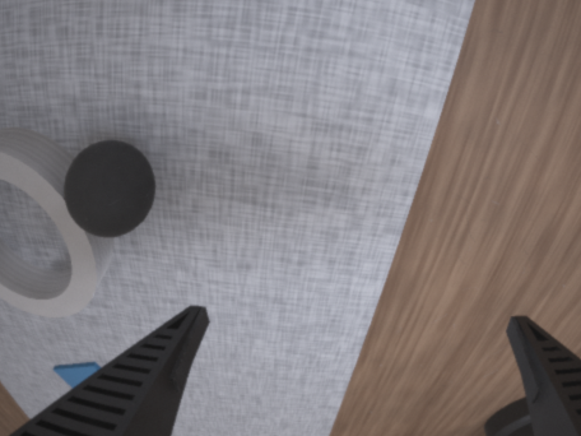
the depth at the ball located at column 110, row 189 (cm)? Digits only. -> 13.5
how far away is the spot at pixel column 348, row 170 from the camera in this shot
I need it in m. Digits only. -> 0.167
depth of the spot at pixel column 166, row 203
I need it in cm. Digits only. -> 18.0
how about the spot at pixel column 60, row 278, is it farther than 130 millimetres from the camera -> yes
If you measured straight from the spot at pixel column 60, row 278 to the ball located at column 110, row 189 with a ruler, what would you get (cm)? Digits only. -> 10.4
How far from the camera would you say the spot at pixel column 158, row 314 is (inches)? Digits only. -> 8.8
